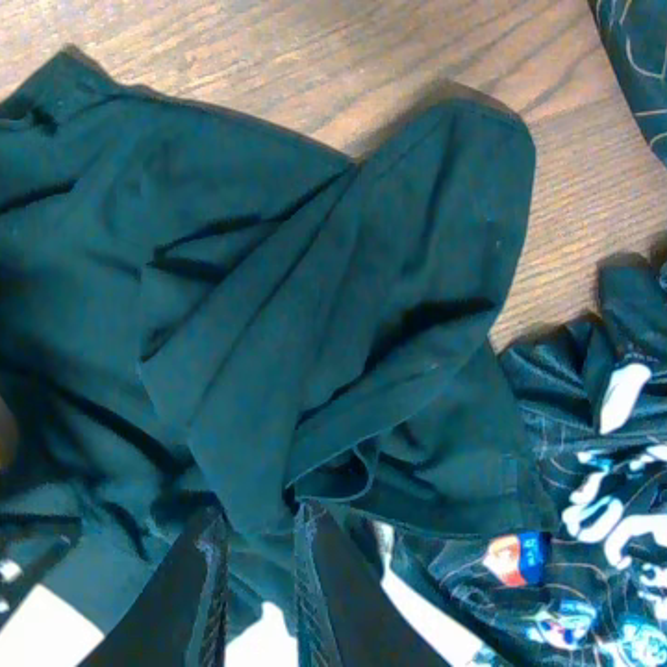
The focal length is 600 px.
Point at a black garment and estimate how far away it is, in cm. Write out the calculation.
Pixel: (213, 293)
Endpoints: (4, 398), (527, 210)
Apparent span = sqrt((527 - 4)^2 + (398 - 210)^2) = 556 px
Physical span ≈ 34.0 cm
Distance = focal length * physical span / apparent span = 600 * 34.0 / 556 = 36.7 cm
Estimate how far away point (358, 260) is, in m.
0.350
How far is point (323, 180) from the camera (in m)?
0.362
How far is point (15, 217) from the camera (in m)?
0.386
